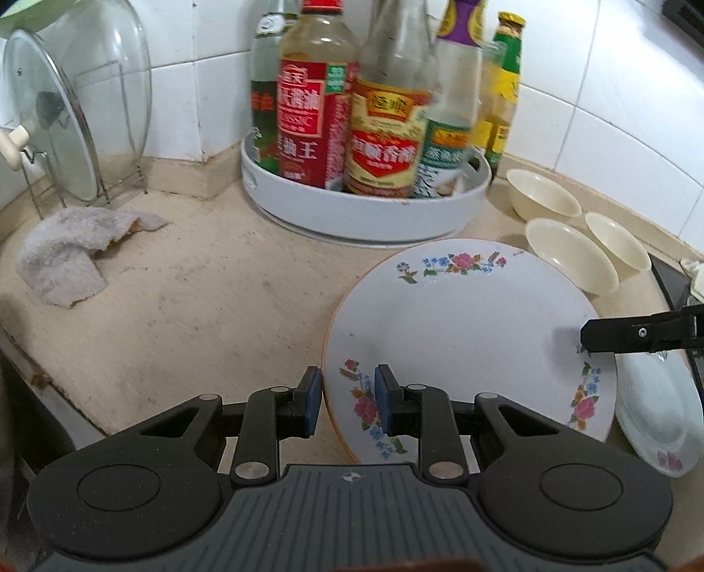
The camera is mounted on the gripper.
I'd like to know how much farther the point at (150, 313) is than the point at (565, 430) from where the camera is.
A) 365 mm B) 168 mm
B
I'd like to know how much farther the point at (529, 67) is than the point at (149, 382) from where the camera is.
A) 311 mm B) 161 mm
B
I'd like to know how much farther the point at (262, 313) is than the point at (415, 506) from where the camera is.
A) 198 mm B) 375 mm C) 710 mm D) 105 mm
A
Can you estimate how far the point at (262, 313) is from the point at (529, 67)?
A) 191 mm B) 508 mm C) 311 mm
B
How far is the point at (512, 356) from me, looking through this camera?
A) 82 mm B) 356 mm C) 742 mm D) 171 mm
D
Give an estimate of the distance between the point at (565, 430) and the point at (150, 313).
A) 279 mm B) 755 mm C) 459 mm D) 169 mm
A
